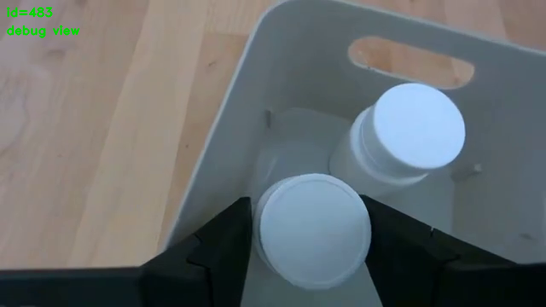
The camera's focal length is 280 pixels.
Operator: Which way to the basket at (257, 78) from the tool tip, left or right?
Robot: left
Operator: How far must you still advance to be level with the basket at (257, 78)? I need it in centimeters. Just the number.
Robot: 3.7
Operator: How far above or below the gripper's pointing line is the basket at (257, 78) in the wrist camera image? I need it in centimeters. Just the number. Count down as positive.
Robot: -4.6
